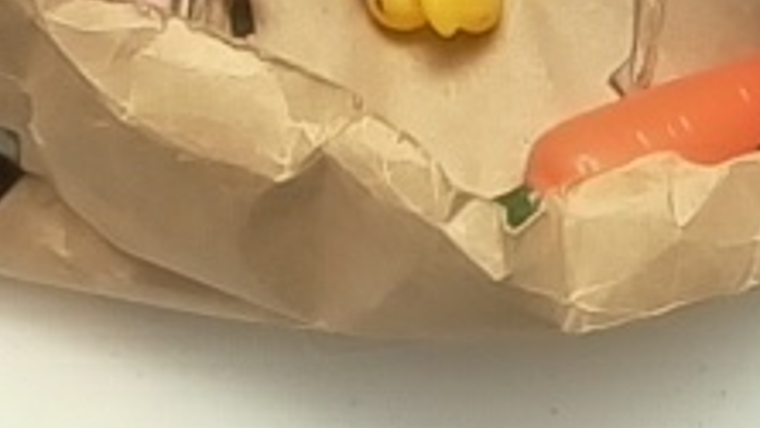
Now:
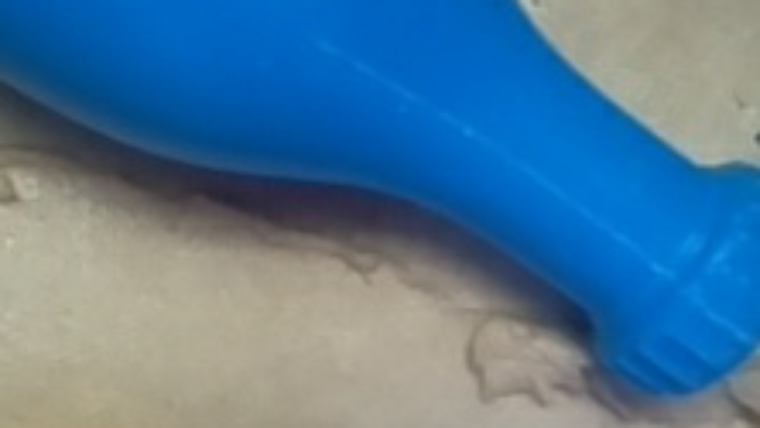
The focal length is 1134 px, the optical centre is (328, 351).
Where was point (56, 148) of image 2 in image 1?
out of view
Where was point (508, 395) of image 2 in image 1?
out of view
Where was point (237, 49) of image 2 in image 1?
out of view
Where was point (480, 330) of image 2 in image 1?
out of view
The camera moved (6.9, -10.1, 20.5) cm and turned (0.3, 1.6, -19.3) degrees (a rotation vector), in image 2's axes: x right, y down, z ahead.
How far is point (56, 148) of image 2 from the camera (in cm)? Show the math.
In image 1: out of view, so can't triangulate
Estimated depth: about 8.9 cm
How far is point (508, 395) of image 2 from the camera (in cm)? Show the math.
In image 1: out of view, so can't triangulate
Estimated depth: about 9.0 cm
